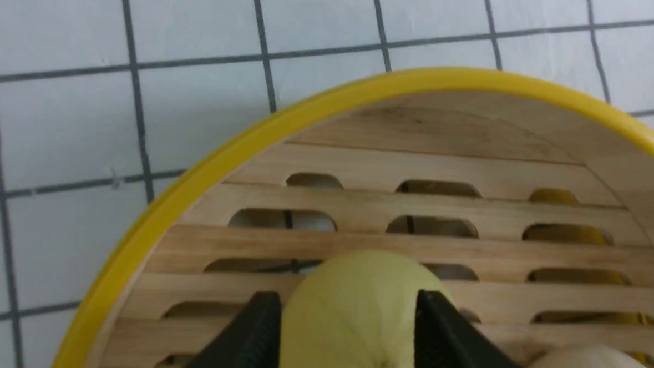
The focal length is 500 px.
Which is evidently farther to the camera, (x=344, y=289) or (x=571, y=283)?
(x=571, y=283)

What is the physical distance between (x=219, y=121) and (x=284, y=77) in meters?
0.033

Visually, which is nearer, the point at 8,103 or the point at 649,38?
the point at 8,103

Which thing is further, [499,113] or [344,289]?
[499,113]

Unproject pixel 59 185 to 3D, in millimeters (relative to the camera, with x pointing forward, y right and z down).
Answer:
(189, -100, 1)

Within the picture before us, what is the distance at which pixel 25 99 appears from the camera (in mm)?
190

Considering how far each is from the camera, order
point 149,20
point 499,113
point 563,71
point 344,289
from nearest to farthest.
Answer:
point 344,289
point 499,113
point 149,20
point 563,71

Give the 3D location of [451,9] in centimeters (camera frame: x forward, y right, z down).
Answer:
(23.0, 5.6, -7.9)

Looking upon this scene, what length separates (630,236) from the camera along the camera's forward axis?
0.622ft

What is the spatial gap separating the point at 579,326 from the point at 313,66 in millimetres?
145

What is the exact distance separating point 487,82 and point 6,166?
0.171 m

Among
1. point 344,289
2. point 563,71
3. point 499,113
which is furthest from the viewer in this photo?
point 563,71

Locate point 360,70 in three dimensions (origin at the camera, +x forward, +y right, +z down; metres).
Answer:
(0.219, 0.014, -0.049)

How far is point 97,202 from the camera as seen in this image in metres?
0.190

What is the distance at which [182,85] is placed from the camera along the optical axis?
7.95 inches

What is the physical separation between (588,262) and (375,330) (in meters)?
0.104

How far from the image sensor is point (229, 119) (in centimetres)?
20.4

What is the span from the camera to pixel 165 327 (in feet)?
0.511

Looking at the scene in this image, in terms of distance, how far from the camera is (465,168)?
7.15 inches

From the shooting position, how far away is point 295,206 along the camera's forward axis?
0.559ft

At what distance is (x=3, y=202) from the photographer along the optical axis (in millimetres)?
184

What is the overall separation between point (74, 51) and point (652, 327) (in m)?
0.242

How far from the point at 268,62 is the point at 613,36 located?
169mm
